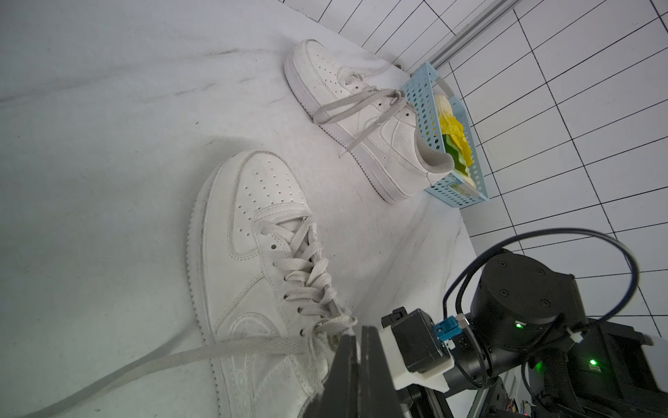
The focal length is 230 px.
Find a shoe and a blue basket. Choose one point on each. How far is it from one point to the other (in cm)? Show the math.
Shoe: pixel (367, 116), depth ≈ 32.2 cm
Blue basket: pixel (453, 190), depth ≈ 49.6 cm
Offset across the image ≈ 21.4 cm
Depth offset = 49.6 - 32.2 = 17.4 cm
Distance = √(offset across the image² + depth offset²) = √(21.4² + 17.4²) = 27.6 cm
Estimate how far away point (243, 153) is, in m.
0.209
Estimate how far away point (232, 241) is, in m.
0.175
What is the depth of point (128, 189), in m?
0.180
